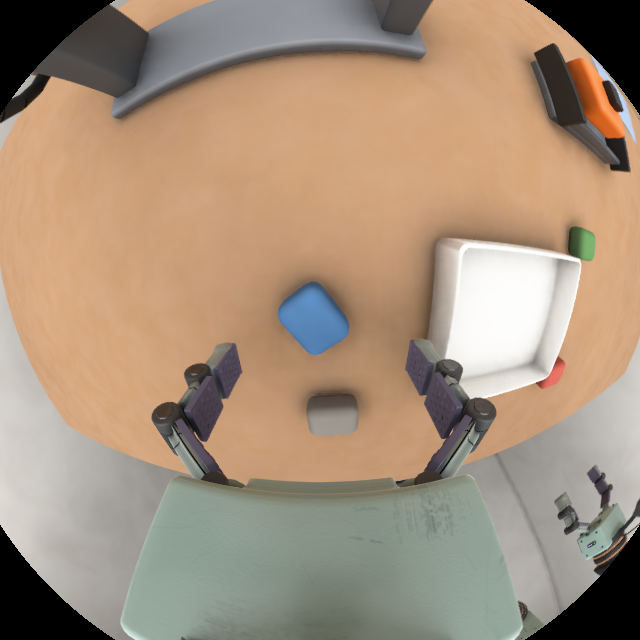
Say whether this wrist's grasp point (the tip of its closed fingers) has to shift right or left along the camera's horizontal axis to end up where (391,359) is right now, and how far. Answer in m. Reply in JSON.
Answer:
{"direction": "right", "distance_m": 0.057}

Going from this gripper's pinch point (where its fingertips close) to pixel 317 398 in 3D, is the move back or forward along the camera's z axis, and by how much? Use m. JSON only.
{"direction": "forward", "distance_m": 0.050}

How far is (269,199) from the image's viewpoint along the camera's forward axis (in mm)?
133

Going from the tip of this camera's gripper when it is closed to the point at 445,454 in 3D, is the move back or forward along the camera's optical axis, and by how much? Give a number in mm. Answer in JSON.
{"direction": "back", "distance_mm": 80}

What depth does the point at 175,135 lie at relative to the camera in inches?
4.21

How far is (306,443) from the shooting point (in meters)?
0.23

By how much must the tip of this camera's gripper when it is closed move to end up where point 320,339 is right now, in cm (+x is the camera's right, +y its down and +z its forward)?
(-0.2, -1.0, 0.7)

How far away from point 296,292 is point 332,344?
4.1cm

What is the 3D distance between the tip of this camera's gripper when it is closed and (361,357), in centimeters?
5.3

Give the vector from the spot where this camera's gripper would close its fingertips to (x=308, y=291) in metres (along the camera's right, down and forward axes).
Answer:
(-0.009, -0.040, -0.003)

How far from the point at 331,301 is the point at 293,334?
32 mm

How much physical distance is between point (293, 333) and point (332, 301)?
1.26 inches

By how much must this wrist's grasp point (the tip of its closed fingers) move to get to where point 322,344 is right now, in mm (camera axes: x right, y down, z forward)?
(0, -7, 8)

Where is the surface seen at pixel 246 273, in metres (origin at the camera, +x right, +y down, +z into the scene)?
(-0.052, -0.033, 0.153)

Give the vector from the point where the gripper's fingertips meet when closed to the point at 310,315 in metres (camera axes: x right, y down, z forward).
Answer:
(-0.008, -0.025, 0.000)

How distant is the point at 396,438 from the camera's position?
227 millimetres

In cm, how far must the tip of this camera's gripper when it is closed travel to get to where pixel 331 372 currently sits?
5.4

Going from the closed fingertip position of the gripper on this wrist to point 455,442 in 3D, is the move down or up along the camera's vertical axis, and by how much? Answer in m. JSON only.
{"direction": "down", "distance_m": 0.020}

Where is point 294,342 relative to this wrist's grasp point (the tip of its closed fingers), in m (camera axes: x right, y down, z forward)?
(-0.022, -0.005, 0.037)

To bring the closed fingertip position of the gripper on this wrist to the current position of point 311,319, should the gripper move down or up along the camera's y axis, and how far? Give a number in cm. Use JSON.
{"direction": "up", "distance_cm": 2.3}
